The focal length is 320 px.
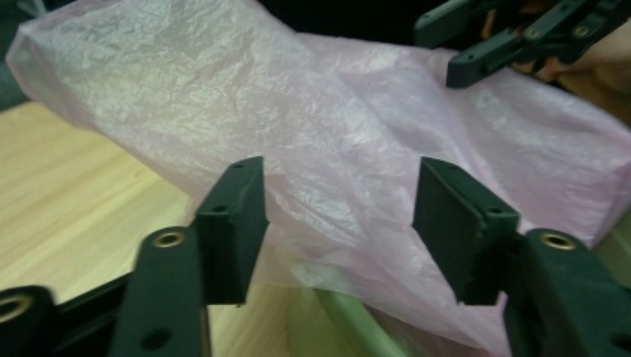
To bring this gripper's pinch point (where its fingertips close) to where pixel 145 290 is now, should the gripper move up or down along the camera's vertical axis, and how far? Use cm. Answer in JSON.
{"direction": "down", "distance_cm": 1.8}

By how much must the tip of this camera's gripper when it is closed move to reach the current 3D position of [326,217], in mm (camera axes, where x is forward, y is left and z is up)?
(37, 5, -16)

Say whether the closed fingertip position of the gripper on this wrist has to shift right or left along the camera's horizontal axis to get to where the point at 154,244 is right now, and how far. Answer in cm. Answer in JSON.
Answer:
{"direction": "left", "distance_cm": 4.5}

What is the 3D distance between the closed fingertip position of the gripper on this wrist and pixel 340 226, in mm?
41

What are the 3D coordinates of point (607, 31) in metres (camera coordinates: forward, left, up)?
(0.177, -0.161, 0.081)

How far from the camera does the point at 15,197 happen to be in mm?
311

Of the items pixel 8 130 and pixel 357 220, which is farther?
pixel 8 130

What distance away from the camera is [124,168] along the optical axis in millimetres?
358

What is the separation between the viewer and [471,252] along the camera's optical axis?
0.259 feet

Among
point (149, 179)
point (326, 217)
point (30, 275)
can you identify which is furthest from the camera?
point (149, 179)

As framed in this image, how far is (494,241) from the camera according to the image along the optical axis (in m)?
0.076

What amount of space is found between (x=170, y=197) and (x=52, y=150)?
144 millimetres

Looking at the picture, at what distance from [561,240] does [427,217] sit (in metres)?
0.036

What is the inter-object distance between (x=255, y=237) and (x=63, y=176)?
348mm

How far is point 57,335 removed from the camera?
2.41 inches

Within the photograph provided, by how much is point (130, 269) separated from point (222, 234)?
0.264 meters

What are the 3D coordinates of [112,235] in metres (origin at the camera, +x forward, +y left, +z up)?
(0.306, 0.194, -0.054)

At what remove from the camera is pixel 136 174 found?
0.357m

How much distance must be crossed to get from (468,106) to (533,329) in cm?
17.5

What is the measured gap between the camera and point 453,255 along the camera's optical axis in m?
0.087

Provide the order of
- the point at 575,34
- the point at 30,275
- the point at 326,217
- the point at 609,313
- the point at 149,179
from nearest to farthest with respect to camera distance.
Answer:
the point at 609,313 → the point at 326,217 → the point at 575,34 → the point at 30,275 → the point at 149,179

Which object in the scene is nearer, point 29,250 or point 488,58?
point 488,58

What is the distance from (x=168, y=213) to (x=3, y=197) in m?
0.151

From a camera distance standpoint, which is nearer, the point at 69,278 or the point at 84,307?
the point at 84,307

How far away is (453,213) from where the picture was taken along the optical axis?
3.41 inches

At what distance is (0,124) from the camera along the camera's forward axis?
365 millimetres

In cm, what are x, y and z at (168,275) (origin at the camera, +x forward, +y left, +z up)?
(6.1, 2.8, -1.8)
